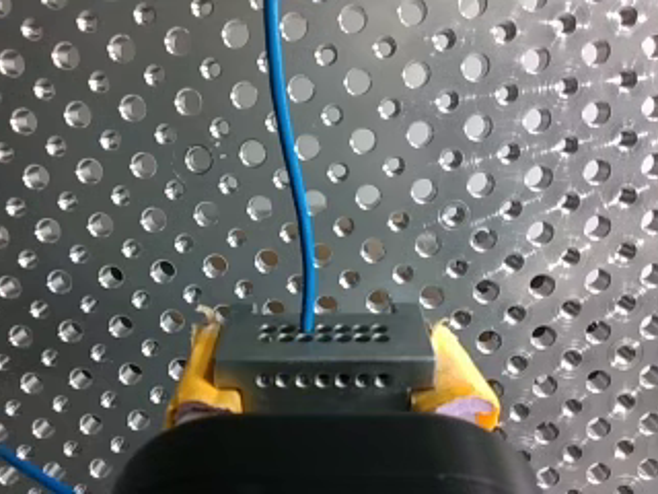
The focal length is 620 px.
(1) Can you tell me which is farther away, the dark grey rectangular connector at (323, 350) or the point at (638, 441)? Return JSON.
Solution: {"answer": "point at (638, 441)"}
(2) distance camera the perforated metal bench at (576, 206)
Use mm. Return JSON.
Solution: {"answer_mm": 226}
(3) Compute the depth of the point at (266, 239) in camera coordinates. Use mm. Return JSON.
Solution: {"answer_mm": 230}
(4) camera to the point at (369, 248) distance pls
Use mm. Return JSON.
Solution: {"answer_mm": 232}
